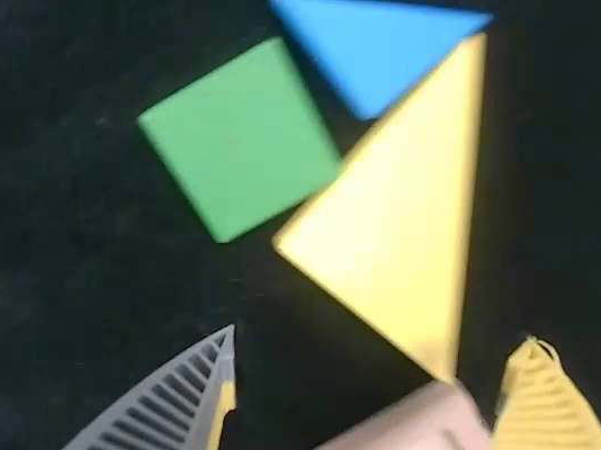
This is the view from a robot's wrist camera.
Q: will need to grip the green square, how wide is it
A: 3.9 cm
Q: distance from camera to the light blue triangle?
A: 12.3 cm
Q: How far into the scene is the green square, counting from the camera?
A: 12.1 cm
